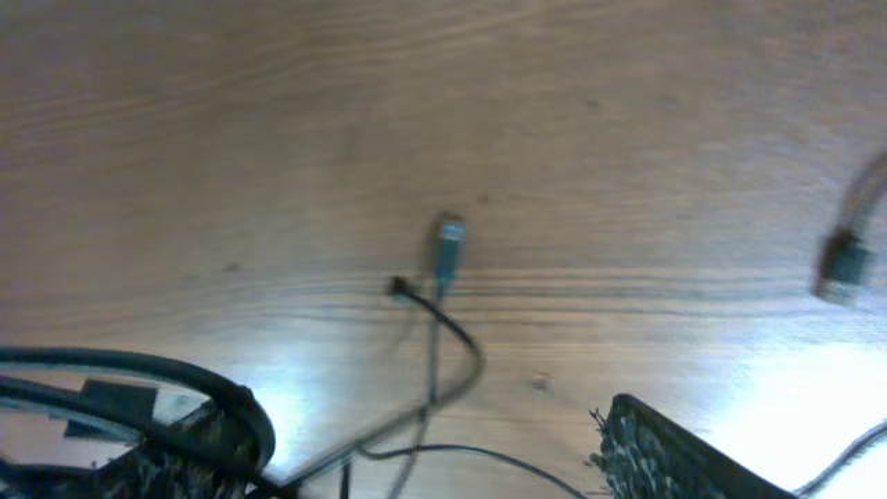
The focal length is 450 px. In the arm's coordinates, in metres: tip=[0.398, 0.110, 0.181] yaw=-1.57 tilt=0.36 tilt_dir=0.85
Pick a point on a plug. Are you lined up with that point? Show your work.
Plug: at (841, 264)
Going straight down, the gripper lands at: (526, 248)
Offset right in the image ≈ 0.158 m
Offset up in the image ≈ 0.003 m
Image right, in the arm's axes = (cos(yaw), sin(yaw)) = (cos(-1.57), sin(-1.57)) = (0.001, -1.000)
Image up, in the arm's axes = (-sin(yaw), cos(yaw)) = (1.000, 0.001)
Move = offset right × image right + offset up × image up = 0.158 × (0.001, -1.000) + 0.003 × (1.000, 0.001) = (0.003, -0.158) m
New position = tip + move = (0.398, 0.110) + (0.003, -0.158) = (0.401, -0.048) m
Distance to move = √(0.003² + (-0.158)²) = 0.158 m
Lined up (within 0.02 m)? 0.158 ≥ 0.02, so no
